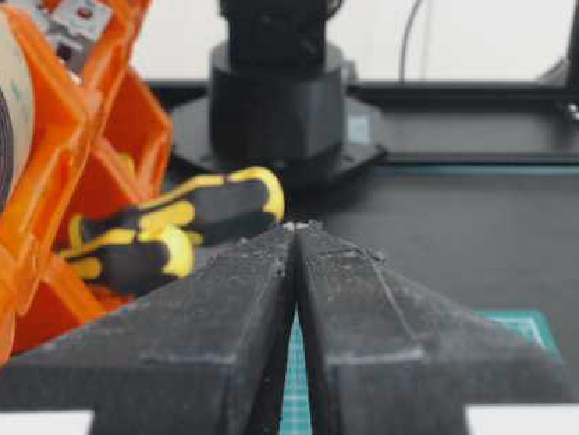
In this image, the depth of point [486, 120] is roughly 35 inches.
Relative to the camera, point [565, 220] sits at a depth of 29 inches.
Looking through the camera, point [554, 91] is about 36 inches away.
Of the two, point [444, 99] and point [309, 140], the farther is point [444, 99].
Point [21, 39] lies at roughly 11 inches from the camera.
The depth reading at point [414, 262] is 27 inches.
